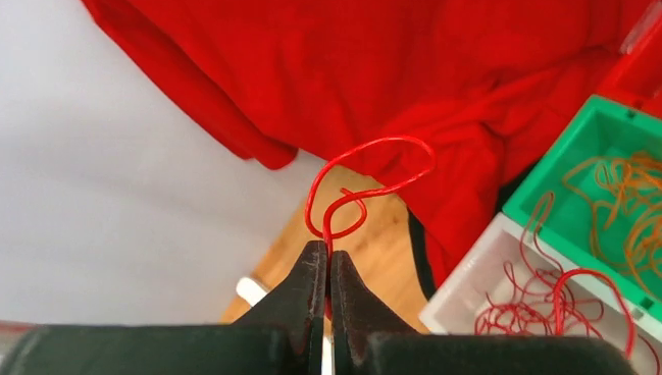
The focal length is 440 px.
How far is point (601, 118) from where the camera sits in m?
0.359

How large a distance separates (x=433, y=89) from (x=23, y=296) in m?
0.517

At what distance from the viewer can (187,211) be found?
1.830 ft

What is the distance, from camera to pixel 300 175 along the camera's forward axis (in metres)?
0.629

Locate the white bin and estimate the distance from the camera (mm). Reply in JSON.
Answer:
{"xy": [477, 283], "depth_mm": 402}

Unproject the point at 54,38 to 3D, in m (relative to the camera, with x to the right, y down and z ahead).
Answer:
(-0.245, -0.132, 0.389)

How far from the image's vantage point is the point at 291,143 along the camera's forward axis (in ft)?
1.581

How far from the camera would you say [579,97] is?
0.434 m

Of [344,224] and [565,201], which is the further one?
[344,224]

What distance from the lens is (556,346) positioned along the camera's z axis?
3.4 cm

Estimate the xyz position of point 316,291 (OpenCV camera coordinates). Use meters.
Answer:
(-0.003, 0.024, 0.100)

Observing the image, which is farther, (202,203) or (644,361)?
(202,203)

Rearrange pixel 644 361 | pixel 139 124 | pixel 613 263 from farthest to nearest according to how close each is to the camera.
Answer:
pixel 139 124, pixel 613 263, pixel 644 361

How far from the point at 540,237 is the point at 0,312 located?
572 mm

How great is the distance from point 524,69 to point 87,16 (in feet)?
1.346

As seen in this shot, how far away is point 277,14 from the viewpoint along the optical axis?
39.2cm

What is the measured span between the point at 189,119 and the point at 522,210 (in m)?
0.358

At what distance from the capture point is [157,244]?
0.559 m

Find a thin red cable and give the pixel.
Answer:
(368, 184)
